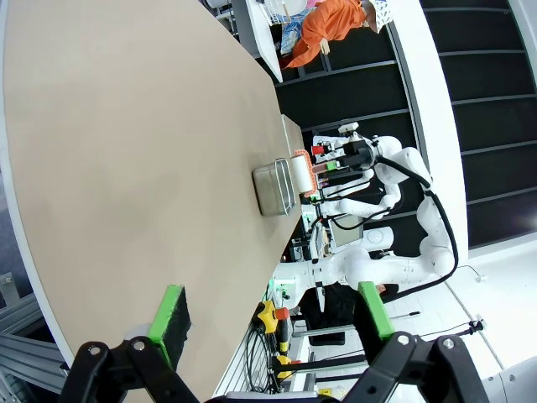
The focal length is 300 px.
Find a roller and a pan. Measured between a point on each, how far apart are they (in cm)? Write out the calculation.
Roller: at (300, 175), depth ≈ 83.5 cm
Pan: at (275, 187), depth ≈ 62.7 cm
Difference in the image plane ≈ 8.9 cm
Depth difference = 83.5 - 62.7 = 20.8 cm
Total distance = √(difference in the image plane² + depth difference²) = √(8.9² + 20.8²) = 22.6 cm
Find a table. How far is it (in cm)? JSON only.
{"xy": [127, 167], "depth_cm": 25.9}
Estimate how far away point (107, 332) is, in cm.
19.3
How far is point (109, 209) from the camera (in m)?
0.23
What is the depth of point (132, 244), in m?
0.25
